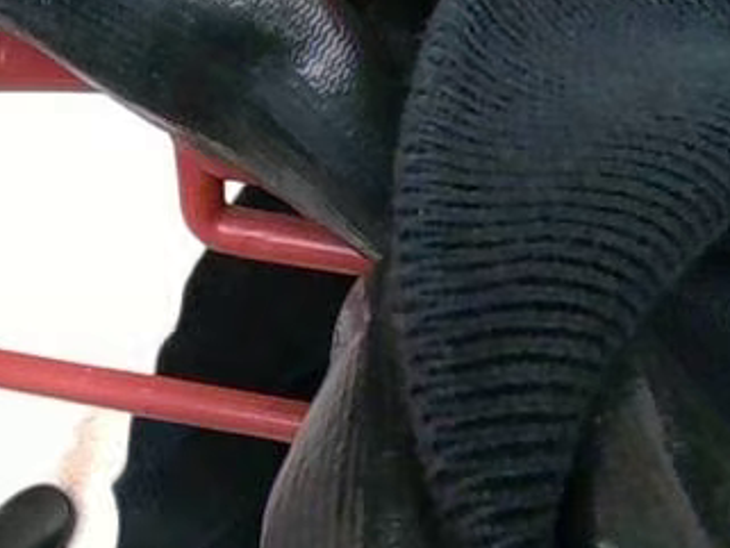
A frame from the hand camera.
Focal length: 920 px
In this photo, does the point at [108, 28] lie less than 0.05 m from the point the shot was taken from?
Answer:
no
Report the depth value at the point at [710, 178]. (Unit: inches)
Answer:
2.6 in
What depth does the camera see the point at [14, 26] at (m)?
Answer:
0.087 m
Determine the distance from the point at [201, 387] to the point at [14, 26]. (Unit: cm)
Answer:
7.0 cm
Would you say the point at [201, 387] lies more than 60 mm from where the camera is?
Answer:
yes
